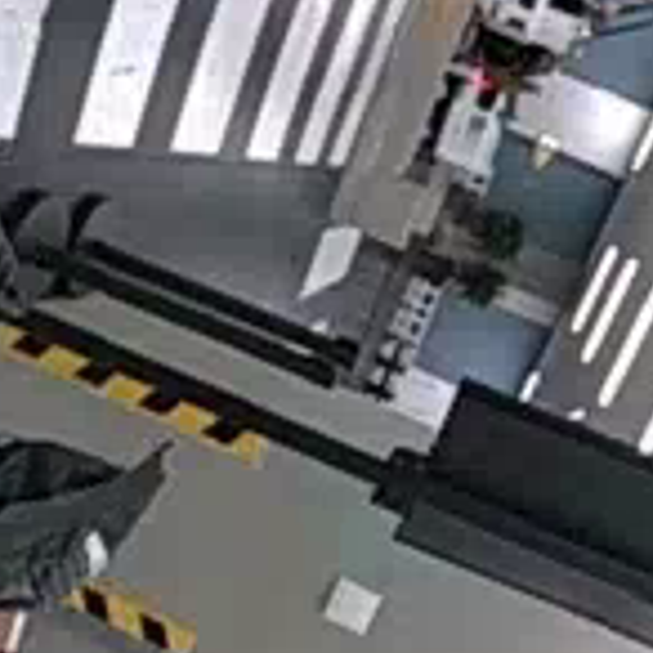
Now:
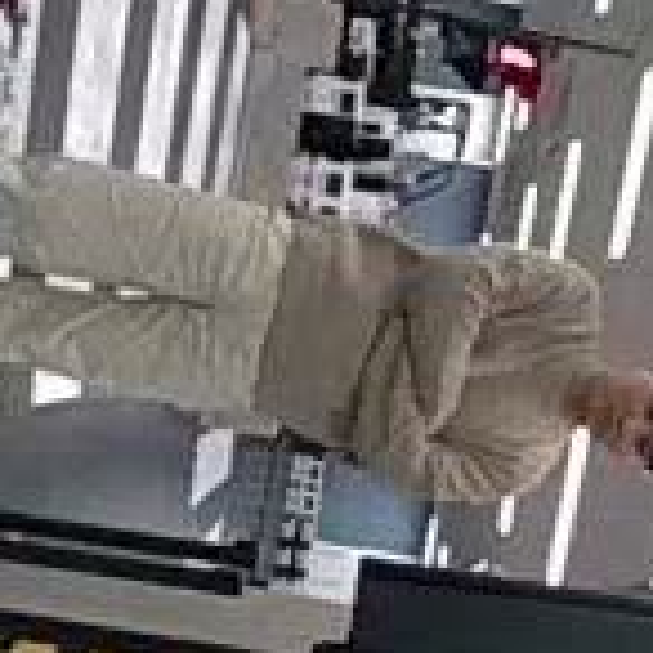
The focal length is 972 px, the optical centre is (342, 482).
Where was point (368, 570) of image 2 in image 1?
[466, 391]
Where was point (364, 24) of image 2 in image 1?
out of view
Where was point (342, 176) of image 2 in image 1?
out of view
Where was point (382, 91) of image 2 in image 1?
out of view
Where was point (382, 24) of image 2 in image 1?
out of view
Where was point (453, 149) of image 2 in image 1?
out of view
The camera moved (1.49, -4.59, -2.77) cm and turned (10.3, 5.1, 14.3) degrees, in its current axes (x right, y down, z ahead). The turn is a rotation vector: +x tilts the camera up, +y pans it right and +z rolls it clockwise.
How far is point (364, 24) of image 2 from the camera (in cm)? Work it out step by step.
In image 1: out of view, so can't triangulate
Estimated depth ≈ 734.8 cm
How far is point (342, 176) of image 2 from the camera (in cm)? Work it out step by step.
In image 1: out of view, so can't triangulate
Estimated depth ≈ 791.2 cm
